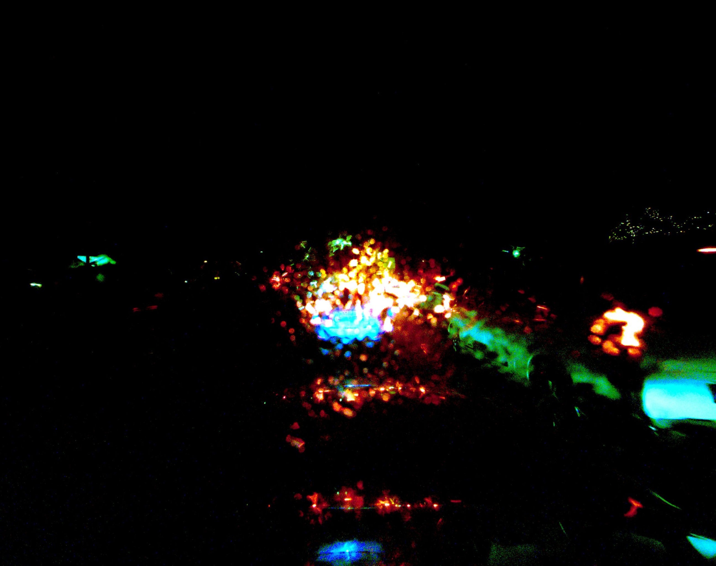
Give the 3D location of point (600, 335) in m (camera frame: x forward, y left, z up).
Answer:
(2.16, -1.91, -0.43)

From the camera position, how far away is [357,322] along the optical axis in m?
5.72

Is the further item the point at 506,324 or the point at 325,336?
the point at 325,336

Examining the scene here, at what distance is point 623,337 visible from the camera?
81.1 inches

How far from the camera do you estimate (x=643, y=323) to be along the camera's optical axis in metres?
2.02

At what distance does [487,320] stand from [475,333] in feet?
1.79

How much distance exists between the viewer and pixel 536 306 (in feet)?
9.54

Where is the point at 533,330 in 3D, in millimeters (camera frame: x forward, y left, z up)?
(2924, -1865, -526)

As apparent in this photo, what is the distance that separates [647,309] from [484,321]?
2.16 metres

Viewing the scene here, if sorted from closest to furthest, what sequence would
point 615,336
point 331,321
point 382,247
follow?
1. point 615,336
2. point 331,321
3. point 382,247

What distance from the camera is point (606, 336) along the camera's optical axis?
2.09 m

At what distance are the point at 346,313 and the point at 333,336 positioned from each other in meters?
0.57

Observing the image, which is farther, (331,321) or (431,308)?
(431,308)

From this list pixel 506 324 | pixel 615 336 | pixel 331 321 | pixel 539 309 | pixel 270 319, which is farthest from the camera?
pixel 270 319

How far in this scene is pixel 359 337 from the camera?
5.60 m

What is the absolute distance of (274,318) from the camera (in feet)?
39.6

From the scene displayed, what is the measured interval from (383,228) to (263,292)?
95.7 feet

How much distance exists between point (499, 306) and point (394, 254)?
4663 cm

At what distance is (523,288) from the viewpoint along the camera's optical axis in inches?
129

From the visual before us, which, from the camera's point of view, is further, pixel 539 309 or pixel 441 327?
pixel 441 327

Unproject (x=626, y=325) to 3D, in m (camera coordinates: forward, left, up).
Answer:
(2.04, -2.01, -0.33)

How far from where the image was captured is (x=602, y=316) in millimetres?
2161

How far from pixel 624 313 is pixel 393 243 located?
1896 inches
